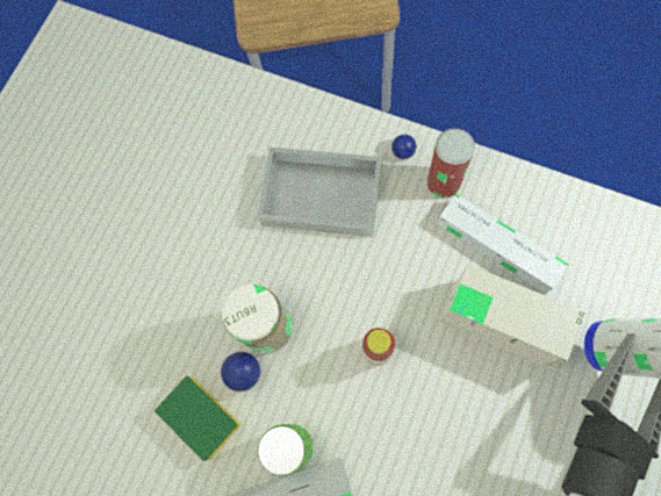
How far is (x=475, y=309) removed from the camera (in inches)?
30.00

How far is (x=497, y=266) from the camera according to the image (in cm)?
87.4

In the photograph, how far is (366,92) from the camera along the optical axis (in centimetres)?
202.1

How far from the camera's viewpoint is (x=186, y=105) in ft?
3.23

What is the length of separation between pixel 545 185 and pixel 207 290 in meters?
0.55

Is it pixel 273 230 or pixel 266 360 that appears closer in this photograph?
pixel 266 360

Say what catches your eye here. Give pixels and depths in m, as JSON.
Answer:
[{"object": "jar", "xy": [285, 450], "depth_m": 0.731}, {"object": "ball", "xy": [241, 372], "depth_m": 0.800}, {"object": "can", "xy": [450, 163], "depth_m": 0.785}, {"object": "box", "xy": [502, 244], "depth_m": 0.845}]

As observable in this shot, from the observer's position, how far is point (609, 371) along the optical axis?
2.197 feet

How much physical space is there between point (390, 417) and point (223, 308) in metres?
0.29

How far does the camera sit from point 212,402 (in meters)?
0.82

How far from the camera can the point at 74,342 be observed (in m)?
0.88

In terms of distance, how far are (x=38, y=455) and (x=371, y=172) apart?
0.65 metres

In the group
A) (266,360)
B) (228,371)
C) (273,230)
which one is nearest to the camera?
(228,371)

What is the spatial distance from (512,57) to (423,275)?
142.6 cm

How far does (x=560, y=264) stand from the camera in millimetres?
831

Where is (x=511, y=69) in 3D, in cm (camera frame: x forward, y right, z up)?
(200.9, 62.0, 61.2)

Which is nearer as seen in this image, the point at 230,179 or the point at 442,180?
the point at 442,180

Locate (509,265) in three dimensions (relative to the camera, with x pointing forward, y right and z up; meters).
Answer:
(0.854, 0.261, -0.025)
